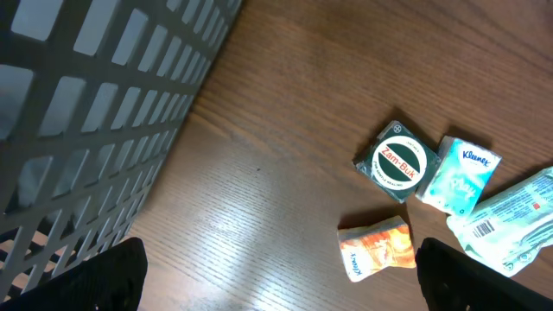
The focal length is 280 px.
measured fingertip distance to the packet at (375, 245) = 23 cm
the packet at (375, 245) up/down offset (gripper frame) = 14 cm down
